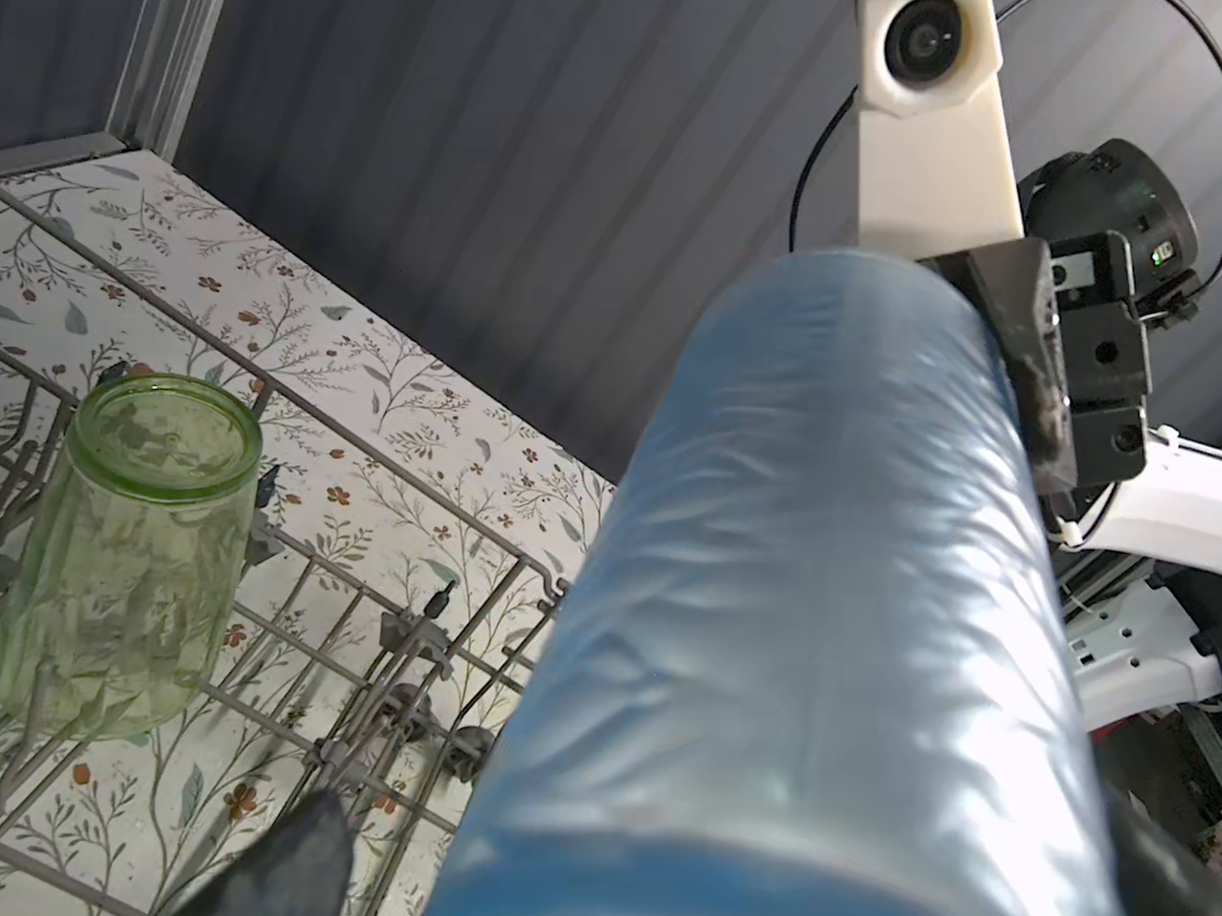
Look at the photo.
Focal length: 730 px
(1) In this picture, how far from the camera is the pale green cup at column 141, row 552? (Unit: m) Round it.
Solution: About 0.27 metres
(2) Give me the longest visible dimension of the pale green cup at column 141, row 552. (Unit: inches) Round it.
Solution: About 6 inches
